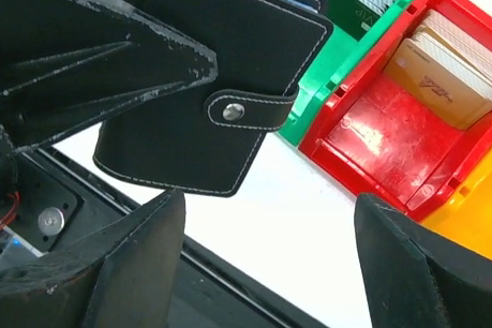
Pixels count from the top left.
Input: Check whether the black leather card holder at [220, 72] sits less than 100 millimeters away from the jaw tips. (yes/no)
Output: Yes.
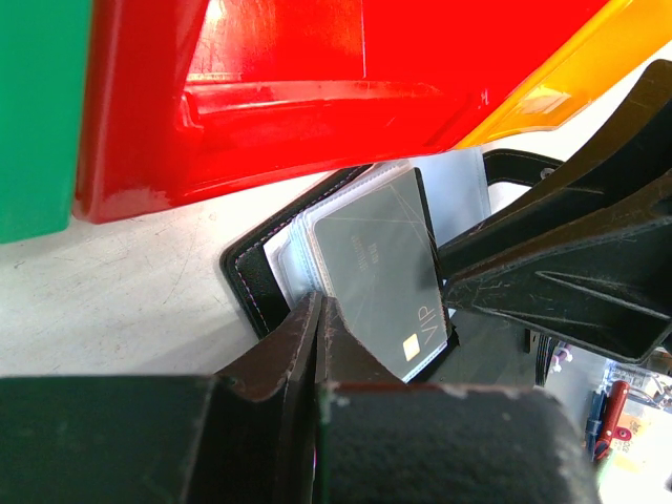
Input: Check whether the black card holder at [247, 278] sits less than 10 millimeters away from the jaw tips. (yes/no)
Output: No.
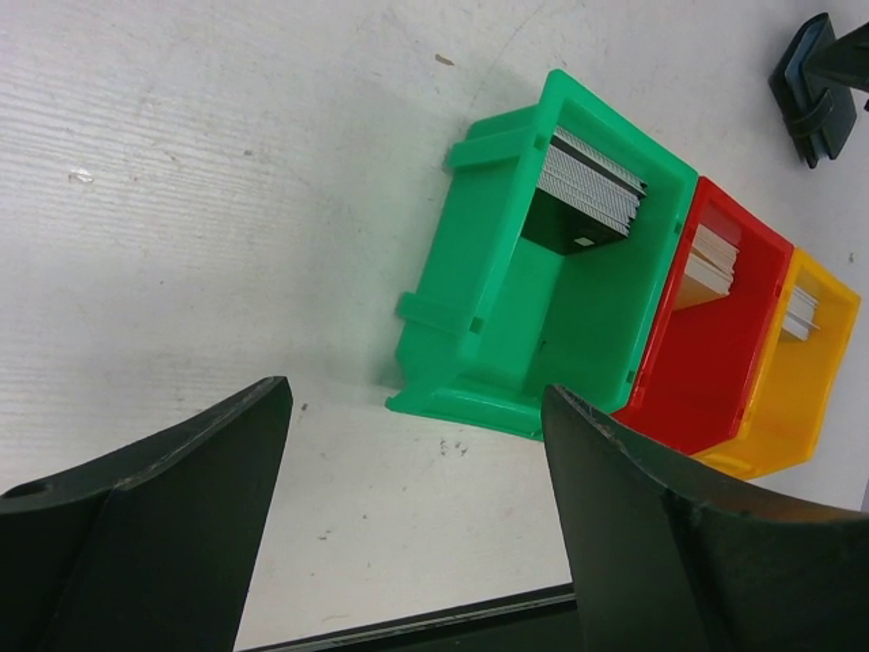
Input: Check whether the cards at [596, 178] sits less than 100 millimeters away from the jaw tips. (yes/no)
Output: No.
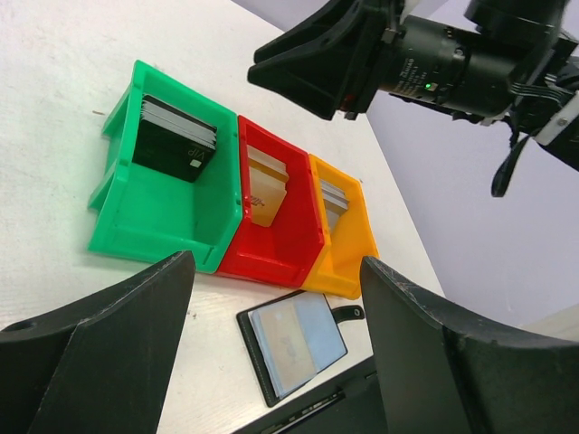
Input: Check whether the credit cards sits less than 500 millimeters away from the jaw tips. (yes/no)
Output: Yes.
